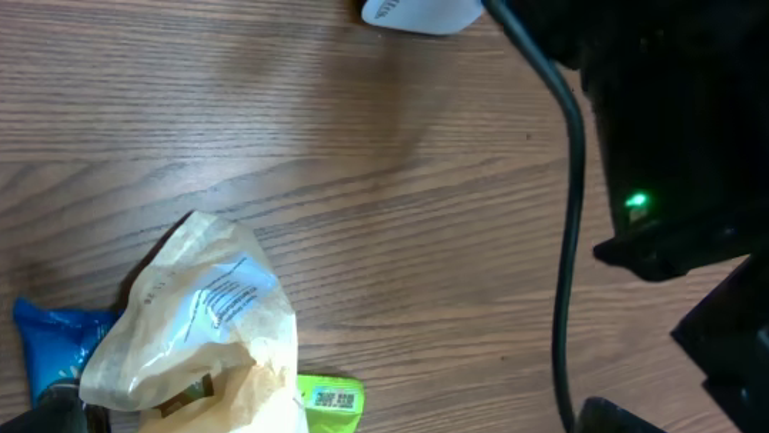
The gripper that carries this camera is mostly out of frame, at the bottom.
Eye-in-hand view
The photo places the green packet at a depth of 33.3 cm.
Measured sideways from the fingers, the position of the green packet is 0.7 cm to the right.
